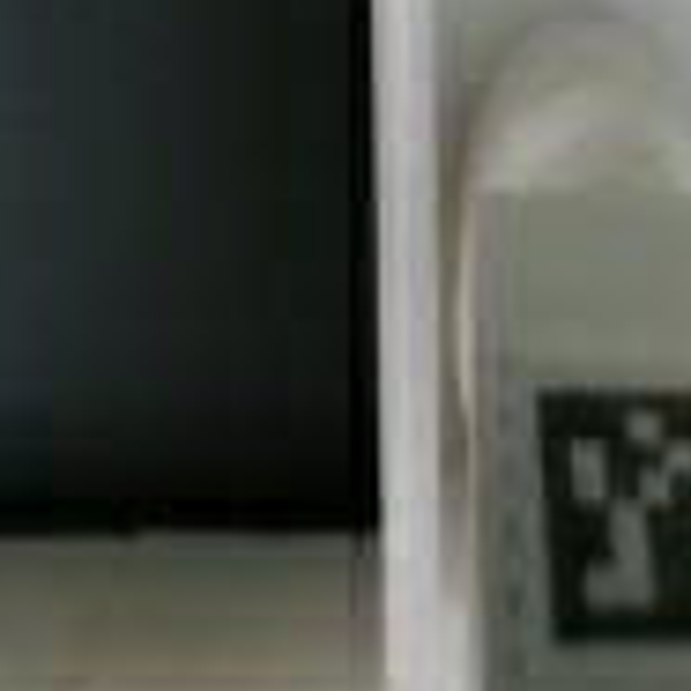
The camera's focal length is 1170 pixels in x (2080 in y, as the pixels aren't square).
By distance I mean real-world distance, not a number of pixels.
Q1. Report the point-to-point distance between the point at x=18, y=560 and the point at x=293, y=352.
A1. 1.6 in

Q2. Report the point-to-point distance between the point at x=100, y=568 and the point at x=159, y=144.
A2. 1.3 in

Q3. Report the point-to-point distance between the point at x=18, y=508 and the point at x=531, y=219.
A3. 3.8 in

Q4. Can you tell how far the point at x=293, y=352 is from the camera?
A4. The point at x=293, y=352 sits about 6.6 in away.

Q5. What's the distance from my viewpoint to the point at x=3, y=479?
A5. It's roughly 6.9 in from the lens.

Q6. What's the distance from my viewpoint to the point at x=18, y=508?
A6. Depth: 6.9 in.

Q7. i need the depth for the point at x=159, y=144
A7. 6.4 in from the camera.

